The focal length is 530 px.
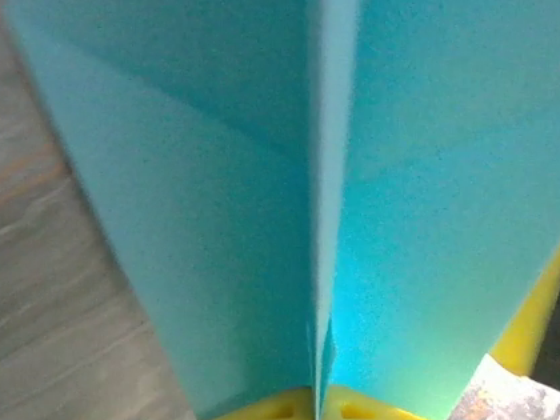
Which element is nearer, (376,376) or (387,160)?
(387,160)

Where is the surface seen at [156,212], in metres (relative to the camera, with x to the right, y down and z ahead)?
(-0.016, 0.000, 0.070)

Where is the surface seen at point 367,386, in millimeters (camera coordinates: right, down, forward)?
(15, 29, 86)

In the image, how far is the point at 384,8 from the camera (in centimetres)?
6.0

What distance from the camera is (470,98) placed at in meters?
0.06

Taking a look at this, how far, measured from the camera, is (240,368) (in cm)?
8.3

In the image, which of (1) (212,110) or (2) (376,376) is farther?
(2) (376,376)

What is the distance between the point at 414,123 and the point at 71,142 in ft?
0.14

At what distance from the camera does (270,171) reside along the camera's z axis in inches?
2.51

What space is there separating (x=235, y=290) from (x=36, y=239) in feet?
0.09

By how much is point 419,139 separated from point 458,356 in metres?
0.04

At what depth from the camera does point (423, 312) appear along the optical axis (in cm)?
7.7

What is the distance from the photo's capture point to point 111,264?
0.265ft

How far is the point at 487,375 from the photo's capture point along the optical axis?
190 millimetres

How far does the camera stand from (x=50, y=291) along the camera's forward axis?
7.5 cm

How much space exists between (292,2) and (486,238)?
4.0 centimetres

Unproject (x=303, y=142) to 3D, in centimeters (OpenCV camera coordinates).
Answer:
(0.3, -0.8, 6.1)

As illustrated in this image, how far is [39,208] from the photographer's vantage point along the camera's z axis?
0.07 meters

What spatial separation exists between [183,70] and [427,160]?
31 mm
